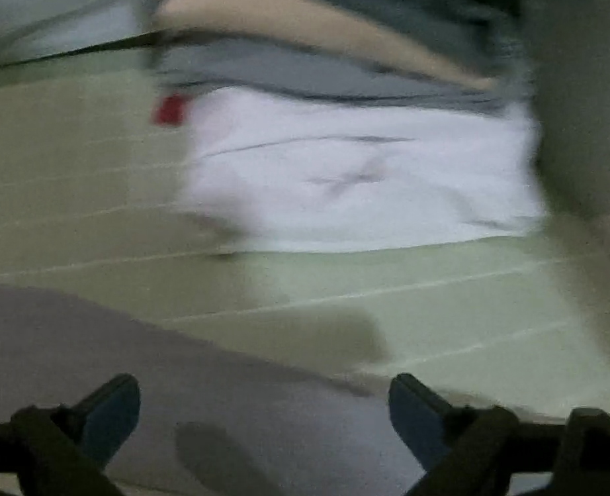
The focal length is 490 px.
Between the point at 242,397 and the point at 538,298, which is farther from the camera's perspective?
the point at 538,298

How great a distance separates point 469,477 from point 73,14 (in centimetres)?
49.3

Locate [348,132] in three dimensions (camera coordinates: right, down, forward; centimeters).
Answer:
(2.4, -6.3, 26.3)

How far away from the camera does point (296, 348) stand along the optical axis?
227 millimetres

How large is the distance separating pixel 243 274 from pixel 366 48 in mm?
139

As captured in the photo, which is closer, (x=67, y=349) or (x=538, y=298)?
(x=67, y=349)

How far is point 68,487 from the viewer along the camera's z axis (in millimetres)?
59

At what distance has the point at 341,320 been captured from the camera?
0.800 feet

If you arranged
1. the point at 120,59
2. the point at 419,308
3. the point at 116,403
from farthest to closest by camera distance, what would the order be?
the point at 120,59, the point at 419,308, the point at 116,403

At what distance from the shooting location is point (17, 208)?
285 mm

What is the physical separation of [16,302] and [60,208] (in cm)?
8.2

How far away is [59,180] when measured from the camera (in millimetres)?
311

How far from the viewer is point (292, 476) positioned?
0.585 ft

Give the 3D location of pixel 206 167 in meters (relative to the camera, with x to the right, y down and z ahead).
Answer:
(-0.053, -0.043, 0.257)

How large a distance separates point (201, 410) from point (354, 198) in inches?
5.23

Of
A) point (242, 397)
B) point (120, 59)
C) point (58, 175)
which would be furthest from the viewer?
point (120, 59)

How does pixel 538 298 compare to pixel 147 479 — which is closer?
pixel 147 479

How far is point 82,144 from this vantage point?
1.148 ft

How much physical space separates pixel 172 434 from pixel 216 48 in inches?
7.99

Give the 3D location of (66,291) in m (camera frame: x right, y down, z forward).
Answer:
(-0.125, 0.022, 0.236)

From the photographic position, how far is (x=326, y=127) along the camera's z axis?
0.26 metres

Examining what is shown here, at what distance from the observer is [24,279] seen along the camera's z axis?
9.39 inches

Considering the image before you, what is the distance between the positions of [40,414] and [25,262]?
0.20 metres
